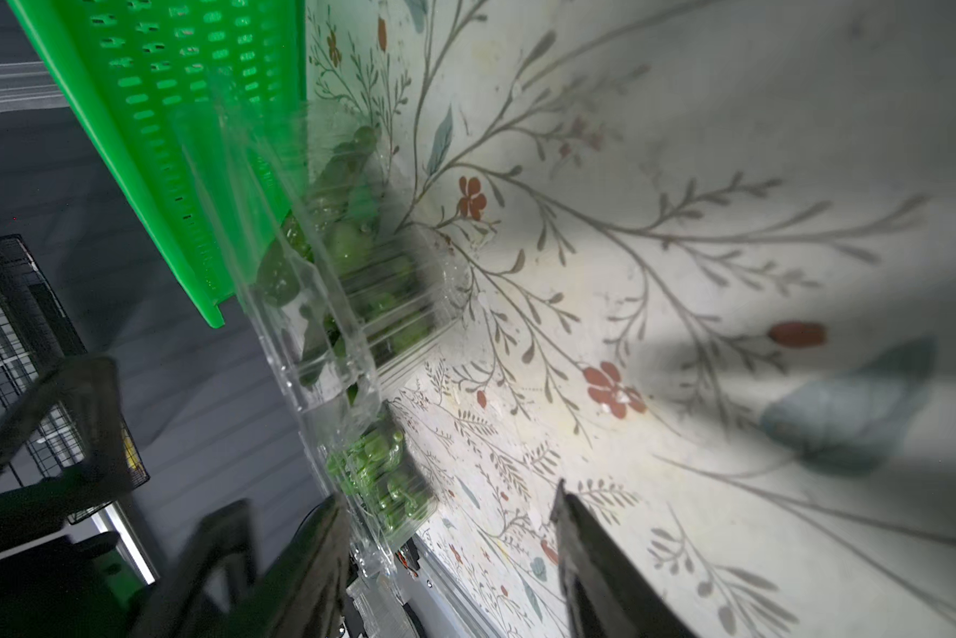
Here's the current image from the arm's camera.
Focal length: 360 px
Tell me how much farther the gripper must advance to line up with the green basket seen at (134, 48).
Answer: 10.6 cm.
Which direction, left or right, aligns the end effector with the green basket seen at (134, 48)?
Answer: Left.
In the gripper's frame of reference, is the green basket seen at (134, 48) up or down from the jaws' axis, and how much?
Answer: 10.9 cm up.
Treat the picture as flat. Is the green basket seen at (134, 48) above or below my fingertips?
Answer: Above.
